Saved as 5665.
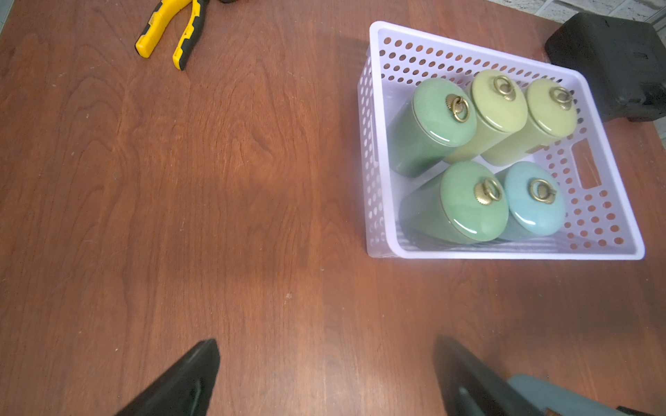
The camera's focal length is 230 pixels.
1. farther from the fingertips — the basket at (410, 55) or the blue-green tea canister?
the basket
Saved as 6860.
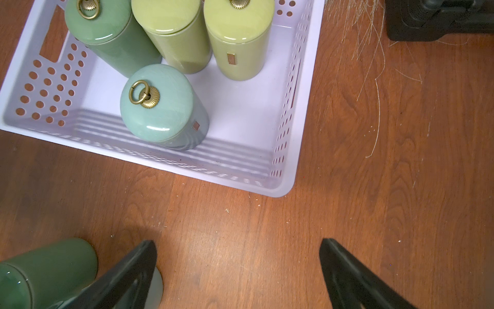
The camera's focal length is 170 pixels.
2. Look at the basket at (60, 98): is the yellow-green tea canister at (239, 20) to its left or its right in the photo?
right
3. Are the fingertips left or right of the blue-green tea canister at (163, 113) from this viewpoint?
right
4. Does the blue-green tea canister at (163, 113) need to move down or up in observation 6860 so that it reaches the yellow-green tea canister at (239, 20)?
up
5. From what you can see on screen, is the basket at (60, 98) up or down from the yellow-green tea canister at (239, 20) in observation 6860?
down
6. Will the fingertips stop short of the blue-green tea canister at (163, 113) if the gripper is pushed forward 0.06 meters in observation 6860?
yes
